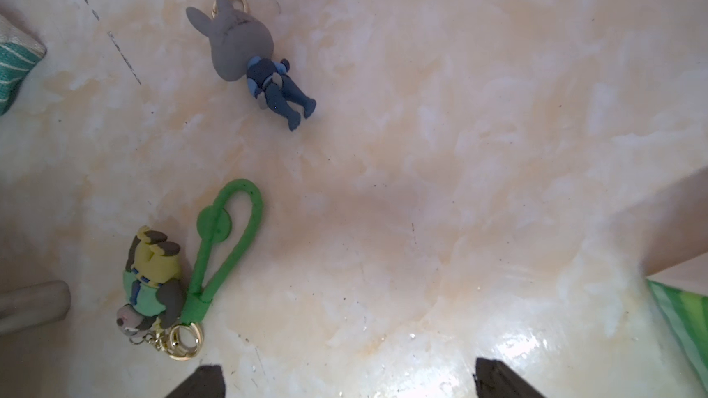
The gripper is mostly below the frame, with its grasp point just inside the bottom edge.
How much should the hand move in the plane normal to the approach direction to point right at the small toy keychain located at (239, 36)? Left by 56 mm, up by 107 mm.
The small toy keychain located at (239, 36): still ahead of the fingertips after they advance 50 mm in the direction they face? Yes.
